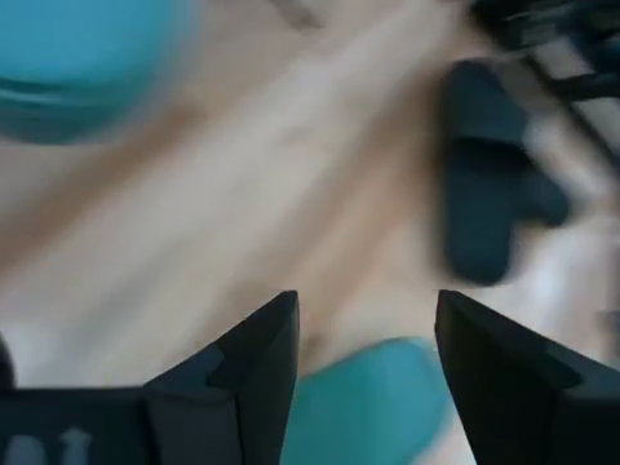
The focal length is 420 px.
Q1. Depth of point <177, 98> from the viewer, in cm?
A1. 33.2

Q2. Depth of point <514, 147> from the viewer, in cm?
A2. 38.6

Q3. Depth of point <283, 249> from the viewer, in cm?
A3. 32.7

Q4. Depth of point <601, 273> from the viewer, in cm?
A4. 55.6

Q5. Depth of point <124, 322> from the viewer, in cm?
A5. 25.5

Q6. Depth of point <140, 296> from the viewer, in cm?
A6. 26.5

